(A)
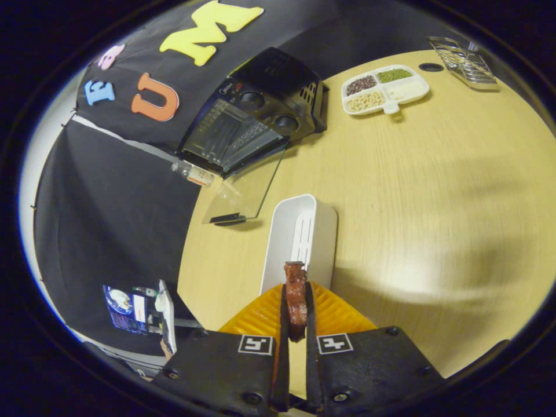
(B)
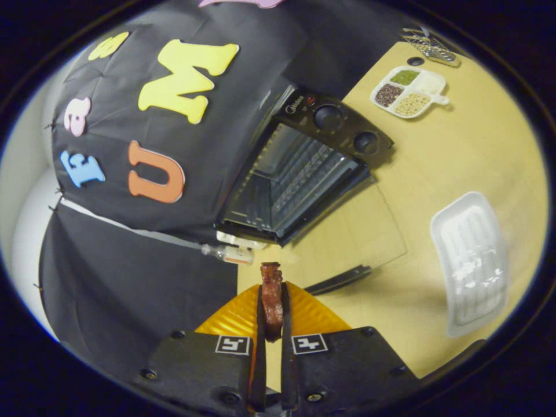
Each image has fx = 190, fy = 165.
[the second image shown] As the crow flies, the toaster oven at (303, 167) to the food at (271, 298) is 35.8 cm.
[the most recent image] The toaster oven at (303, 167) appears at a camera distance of 41.3 cm.
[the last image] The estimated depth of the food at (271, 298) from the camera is 10.4 cm.
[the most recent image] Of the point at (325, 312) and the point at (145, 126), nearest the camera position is the point at (325, 312).
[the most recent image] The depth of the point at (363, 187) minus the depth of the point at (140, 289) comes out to -26.2 cm.
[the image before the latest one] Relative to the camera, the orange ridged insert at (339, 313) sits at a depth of 8.8 cm.
